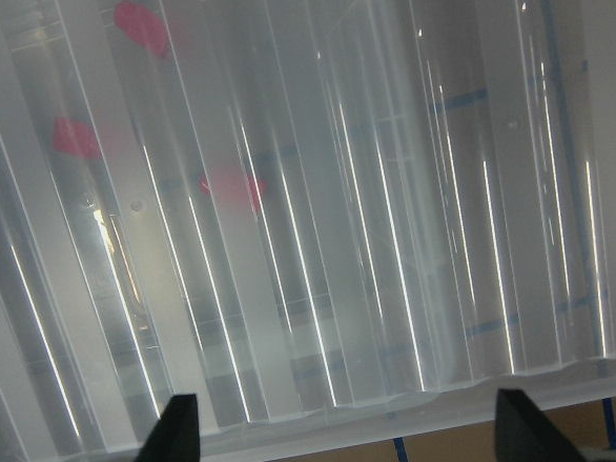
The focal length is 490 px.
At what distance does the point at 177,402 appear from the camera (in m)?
0.138

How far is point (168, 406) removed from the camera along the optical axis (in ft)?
0.447

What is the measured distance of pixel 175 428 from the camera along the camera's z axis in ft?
0.408

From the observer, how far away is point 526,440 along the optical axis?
0.124 m
